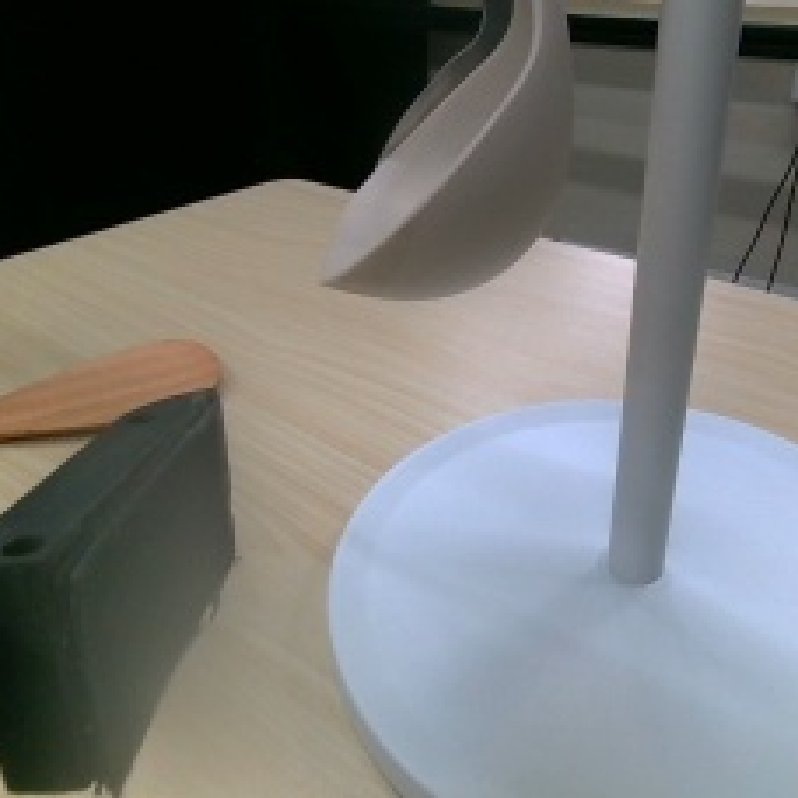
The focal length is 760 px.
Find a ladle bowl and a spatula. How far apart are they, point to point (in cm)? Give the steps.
Ladle bowl: pixel (474, 169), depth ≈ 13.7 cm
Spatula: pixel (1, 418), depth ≈ 35.8 cm
Difference in the image plane ≈ 23.1 cm
Depth difference = 35.8 - 13.7 = 22.1 cm
Straight-line distance = √(difference in the image plane² + depth difference²) = √(23.1² + 22.1²) = 32.0 cm
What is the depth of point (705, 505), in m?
0.286
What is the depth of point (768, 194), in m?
1.424
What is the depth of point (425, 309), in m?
0.463
